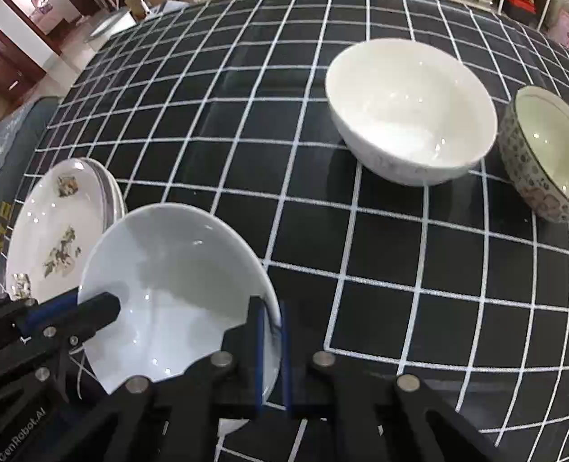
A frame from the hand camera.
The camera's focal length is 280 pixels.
- Pixel column 362, row 389 or pixel column 297, row 70: which one is nearer the camera?
- pixel column 362, row 389
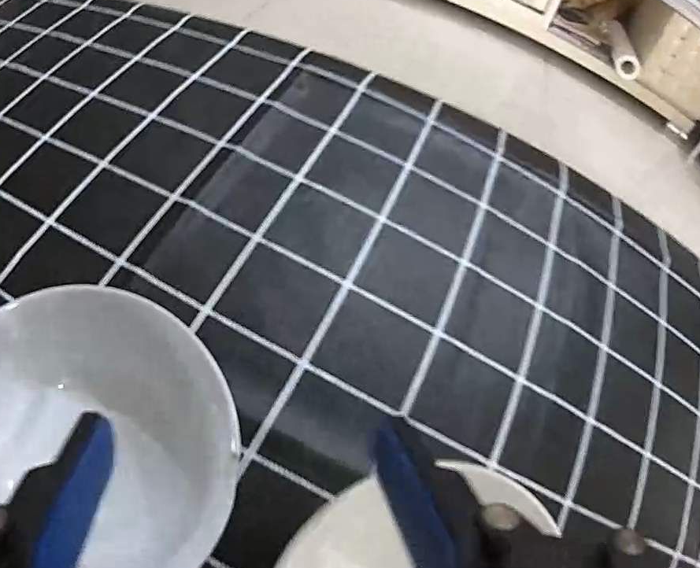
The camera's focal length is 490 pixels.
- Pixel column 209, row 174 or pixel column 492, row 428: which one is nearer the camera?
- pixel column 492, row 428
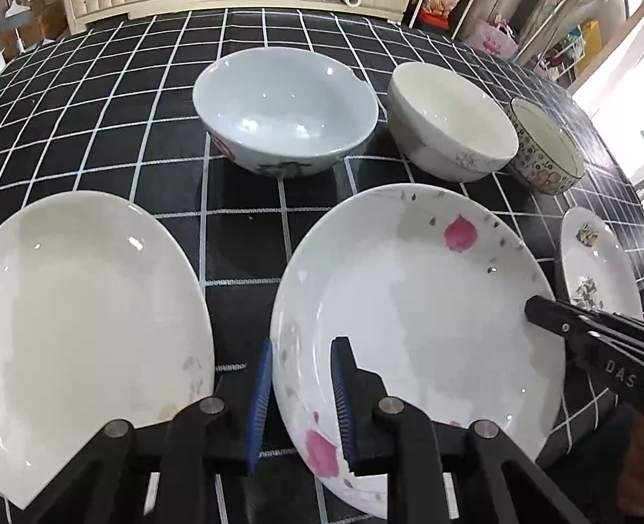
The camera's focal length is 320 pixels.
- Pixel column 357, row 494 or pixel column 504, row 29: which one is nearer the camera?
- pixel column 357, row 494
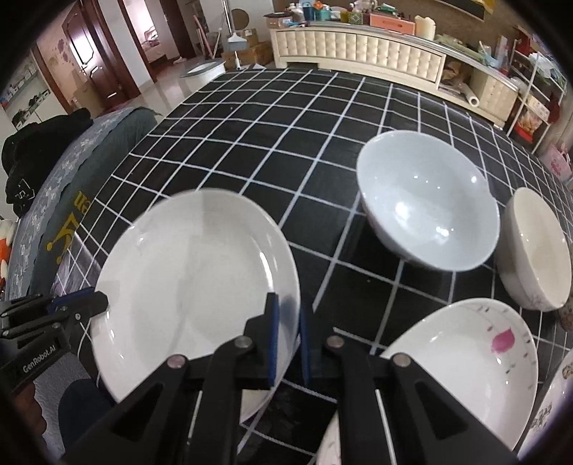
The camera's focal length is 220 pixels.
- Pixel column 245, row 208 or pixel column 473, row 267: which one is nearer the camera?
- pixel column 473, row 267
